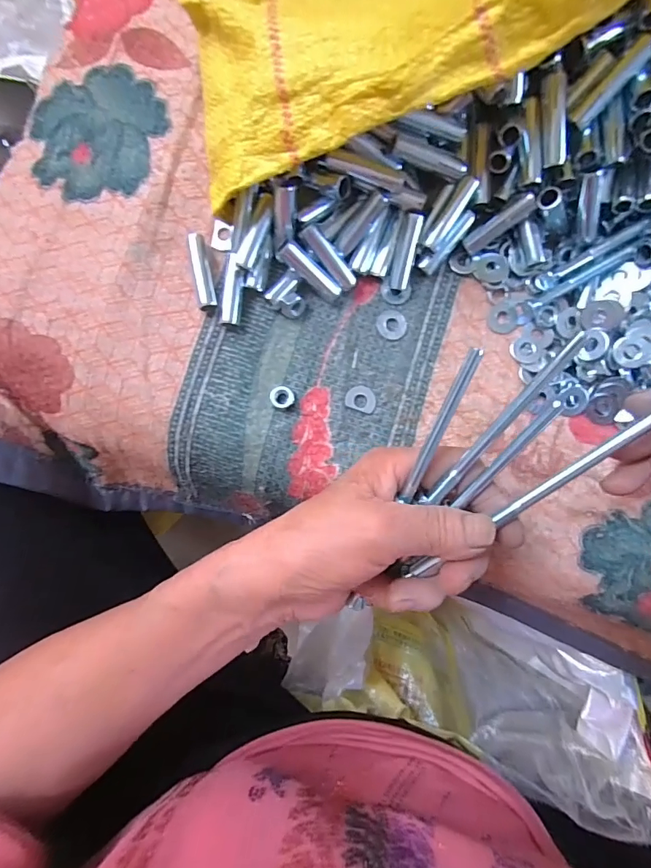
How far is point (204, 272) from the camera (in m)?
0.26
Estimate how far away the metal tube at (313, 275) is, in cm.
25.7
